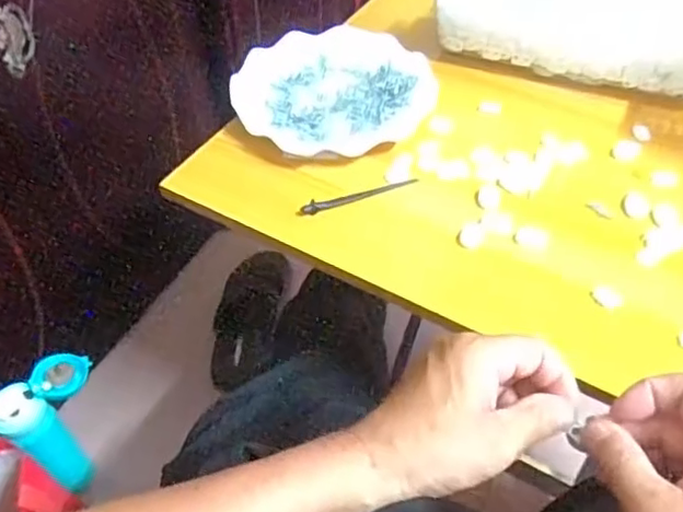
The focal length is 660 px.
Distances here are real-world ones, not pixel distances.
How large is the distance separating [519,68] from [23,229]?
1.978ft

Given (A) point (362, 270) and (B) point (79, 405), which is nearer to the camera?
(A) point (362, 270)

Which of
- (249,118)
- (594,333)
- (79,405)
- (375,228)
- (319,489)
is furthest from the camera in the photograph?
(79,405)

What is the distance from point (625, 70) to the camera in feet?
1.992

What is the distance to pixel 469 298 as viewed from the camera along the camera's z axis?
48.1 cm

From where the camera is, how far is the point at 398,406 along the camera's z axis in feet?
1.129

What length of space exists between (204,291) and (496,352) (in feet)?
2.363

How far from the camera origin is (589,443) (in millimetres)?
356

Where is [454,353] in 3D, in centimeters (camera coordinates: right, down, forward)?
(6.0, 5.2, 35.1)

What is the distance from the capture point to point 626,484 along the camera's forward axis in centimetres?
32.2

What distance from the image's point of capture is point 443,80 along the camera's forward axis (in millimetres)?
648

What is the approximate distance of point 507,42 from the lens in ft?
2.072

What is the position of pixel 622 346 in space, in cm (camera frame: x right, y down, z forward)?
(19.2, 6.2, 45.0)

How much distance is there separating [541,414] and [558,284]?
0.504 feet

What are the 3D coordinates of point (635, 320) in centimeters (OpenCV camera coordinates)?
(20.6, 4.5, 46.2)

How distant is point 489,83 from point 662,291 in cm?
27.2

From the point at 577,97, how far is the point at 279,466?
470 millimetres

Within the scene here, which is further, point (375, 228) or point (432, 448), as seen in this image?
point (375, 228)

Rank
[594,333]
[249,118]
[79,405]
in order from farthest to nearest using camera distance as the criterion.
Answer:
[79,405] > [249,118] > [594,333]

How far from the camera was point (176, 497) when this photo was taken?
1.043ft

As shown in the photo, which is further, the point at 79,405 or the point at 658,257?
the point at 79,405

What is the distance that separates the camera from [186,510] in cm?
31.2

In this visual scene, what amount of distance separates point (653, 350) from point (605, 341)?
0.031 metres
